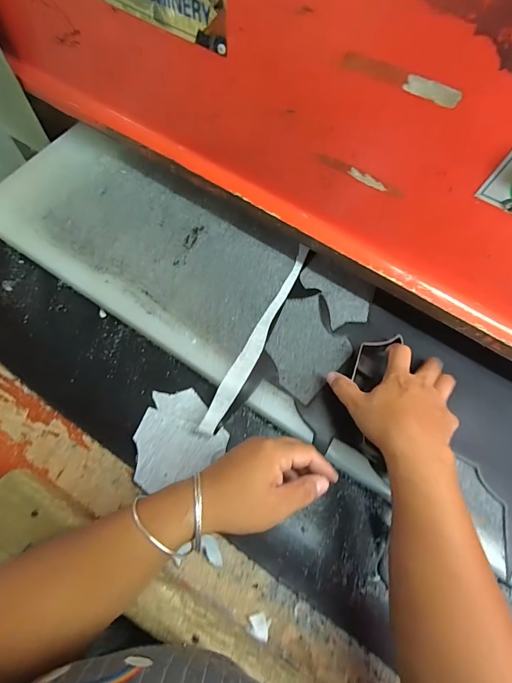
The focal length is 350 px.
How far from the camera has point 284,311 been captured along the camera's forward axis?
1.563 feet

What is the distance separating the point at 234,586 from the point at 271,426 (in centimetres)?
17.6

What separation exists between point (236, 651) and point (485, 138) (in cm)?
48.9

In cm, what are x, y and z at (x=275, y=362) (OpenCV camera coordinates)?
(2.4, 2.7, 45.0)

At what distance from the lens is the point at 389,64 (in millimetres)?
275

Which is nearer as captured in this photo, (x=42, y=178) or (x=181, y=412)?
(x=181, y=412)

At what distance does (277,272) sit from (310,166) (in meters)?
0.147

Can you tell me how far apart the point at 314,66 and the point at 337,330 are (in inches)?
11.21

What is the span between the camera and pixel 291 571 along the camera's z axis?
1.255 feet

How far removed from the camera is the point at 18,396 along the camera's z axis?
0.426 meters

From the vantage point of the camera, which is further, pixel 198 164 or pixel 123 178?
pixel 123 178

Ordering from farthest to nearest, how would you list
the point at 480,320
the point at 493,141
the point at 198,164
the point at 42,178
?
the point at 42,178 → the point at 198,164 → the point at 480,320 → the point at 493,141

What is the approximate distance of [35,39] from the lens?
0.456m

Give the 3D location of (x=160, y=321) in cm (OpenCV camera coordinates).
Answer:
(-12.4, -2.6, 45.9)

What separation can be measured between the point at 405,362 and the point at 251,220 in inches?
10.76

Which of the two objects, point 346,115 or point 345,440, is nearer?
point 346,115

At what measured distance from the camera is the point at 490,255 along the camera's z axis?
360mm

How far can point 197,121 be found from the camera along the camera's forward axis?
0.419m

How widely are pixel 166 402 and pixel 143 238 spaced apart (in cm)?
23.3

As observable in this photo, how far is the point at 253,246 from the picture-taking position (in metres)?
0.506

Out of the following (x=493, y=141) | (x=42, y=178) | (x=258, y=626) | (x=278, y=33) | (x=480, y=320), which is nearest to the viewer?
(x=493, y=141)

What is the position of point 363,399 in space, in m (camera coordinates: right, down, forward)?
(0.112, 0.061, 0.369)

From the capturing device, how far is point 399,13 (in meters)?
0.247
